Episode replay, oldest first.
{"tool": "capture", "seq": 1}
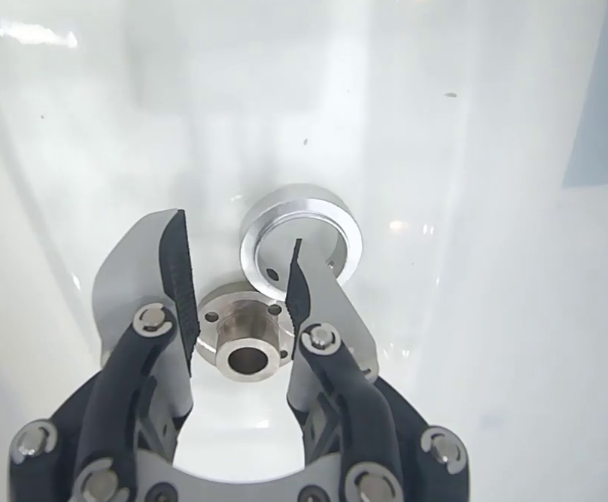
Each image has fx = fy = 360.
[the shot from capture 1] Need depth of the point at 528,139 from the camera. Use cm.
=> The point at 528,139 lies at roughly 15.1 cm from the camera.
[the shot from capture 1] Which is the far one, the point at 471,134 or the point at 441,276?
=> Looking at the point at 471,134 and the point at 441,276, the one further back is the point at 441,276.
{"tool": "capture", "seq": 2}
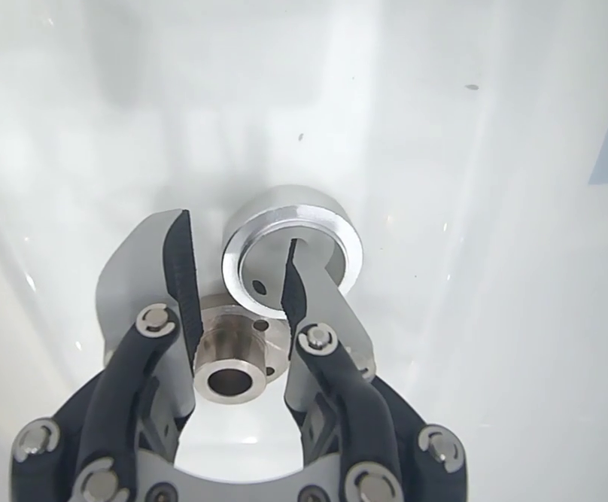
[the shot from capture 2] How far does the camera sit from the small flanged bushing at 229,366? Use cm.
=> Looking through the camera, the small flanged bushing at 229,366 is about 13.8 cm away.
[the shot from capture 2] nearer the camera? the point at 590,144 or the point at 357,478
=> For the point at 590,144 versus the point at 357,478, closer to the camera is the point at 357,478.
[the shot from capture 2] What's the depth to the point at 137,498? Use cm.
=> The depth of the point at 137,498 is 5.4 cm.
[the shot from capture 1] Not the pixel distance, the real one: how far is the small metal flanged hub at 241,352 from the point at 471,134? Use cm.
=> From the small metal flanged hub at 241,352 to the point at 471,134 it is 13.2 cm.
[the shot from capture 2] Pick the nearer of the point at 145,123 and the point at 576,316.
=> Depth-wise, of the point at 145,123 and the point at 576,316, the nearer is the point at 145,123.
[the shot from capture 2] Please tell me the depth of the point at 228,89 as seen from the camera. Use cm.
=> By my estimate, the point at 228,89 is 10.6 cm from the camera.
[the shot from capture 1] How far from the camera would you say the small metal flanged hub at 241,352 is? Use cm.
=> The range from the camera to the small metal flanged hub at 241,352 is 16.7 cm.
